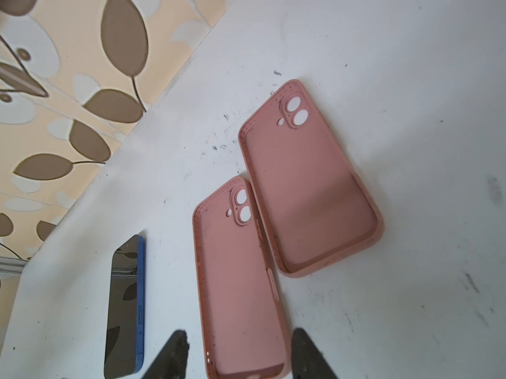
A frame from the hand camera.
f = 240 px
Relative to where the hand is now, is the pink phone case at <320, 215> left or right? Tell me briefly.
Right, as far as I can tell.
How far must I push the gripper forward so the fingertips line up with the pink phone case at <320, 215>? Tell me briefly.
About 0.08 m, forward only.
